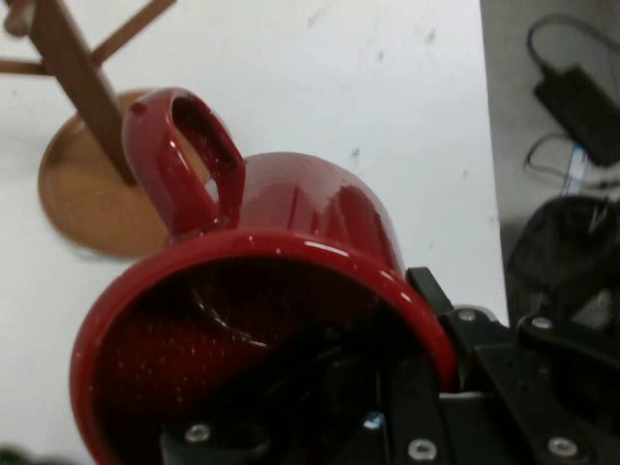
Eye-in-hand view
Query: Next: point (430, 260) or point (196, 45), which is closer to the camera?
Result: point (430, 260)
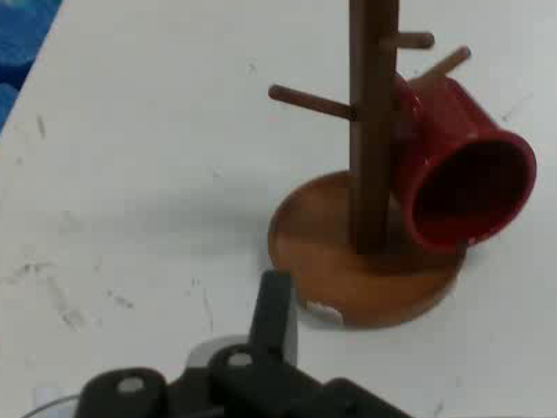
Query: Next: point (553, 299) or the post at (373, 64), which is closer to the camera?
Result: post at (373, 64)
